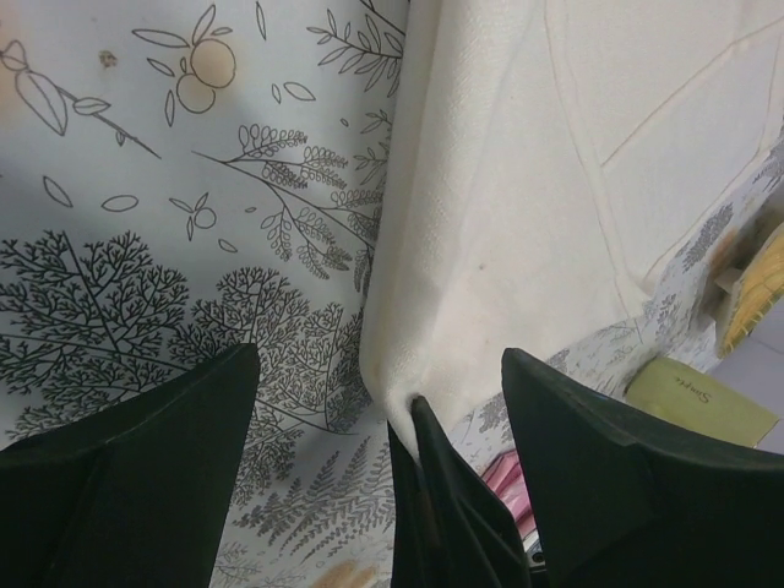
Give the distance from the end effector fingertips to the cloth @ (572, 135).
Looks like 125 mm.

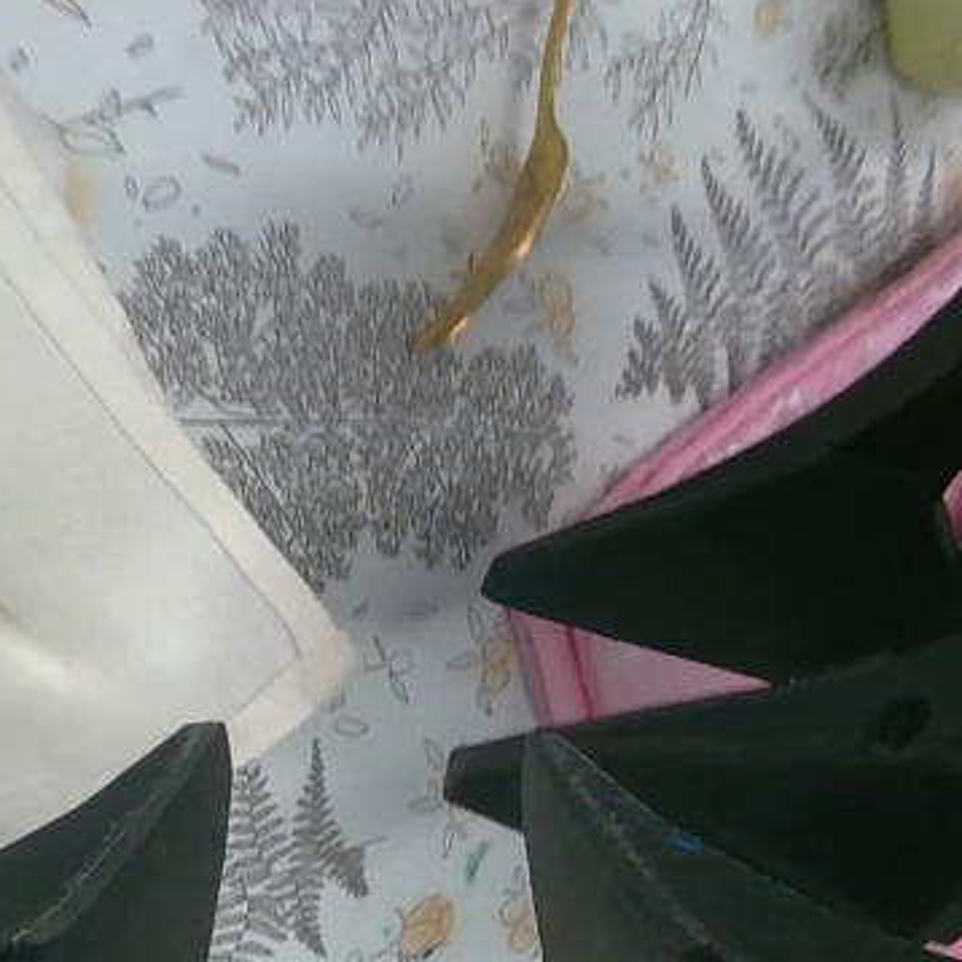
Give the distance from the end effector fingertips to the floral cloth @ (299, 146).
Looks like 150 mm.

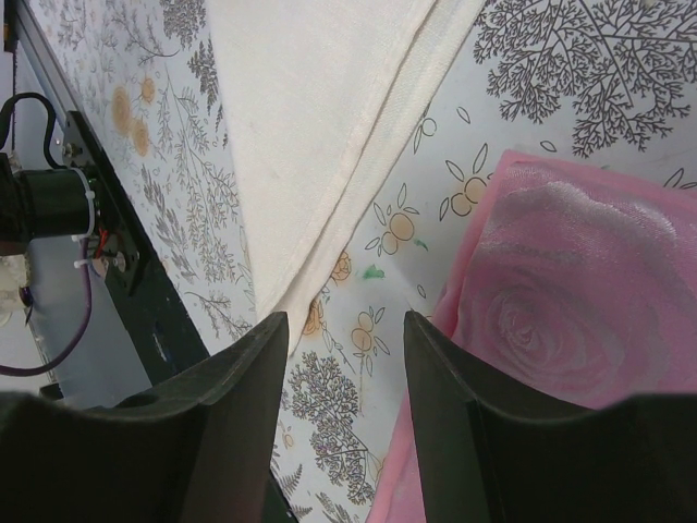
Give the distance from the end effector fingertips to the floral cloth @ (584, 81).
Looks like 106 mm.

